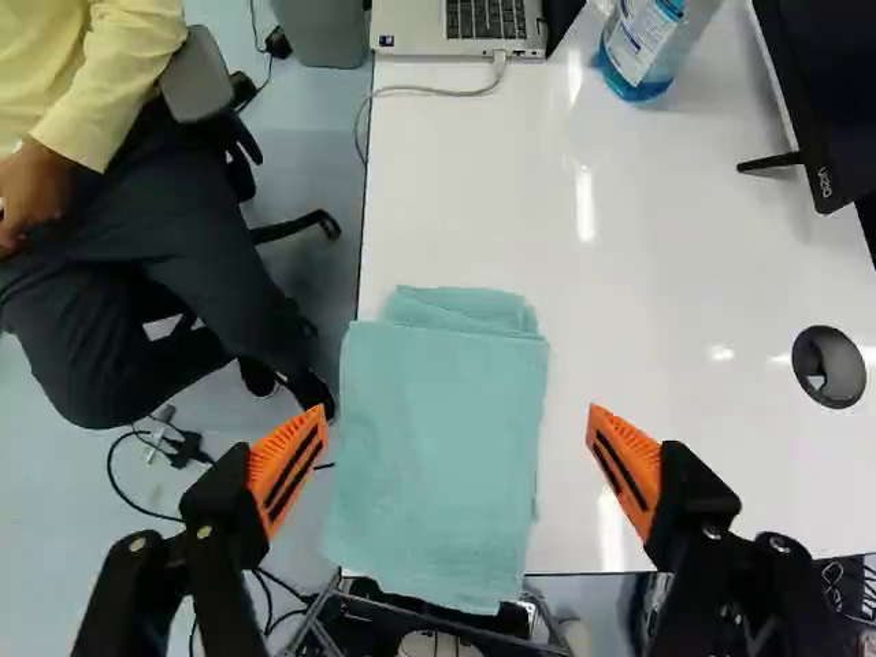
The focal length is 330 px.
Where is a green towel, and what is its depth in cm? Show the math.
Location: (438, 445)
Edges: (421, 597), (452, 288)
Size in pixels = √((452 - 421)² + (597 - 288)²) = 311 px
Actual size ≈ 27.9 cm
Distance from the camera = focal length × actual size / size in pixels = 330 × 27.9 / 311 = 29.6 cm
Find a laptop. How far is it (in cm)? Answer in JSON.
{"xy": [479, 21], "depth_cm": 41.1}
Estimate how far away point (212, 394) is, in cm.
106.2
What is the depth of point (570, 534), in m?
0.296
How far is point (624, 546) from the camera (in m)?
0.296
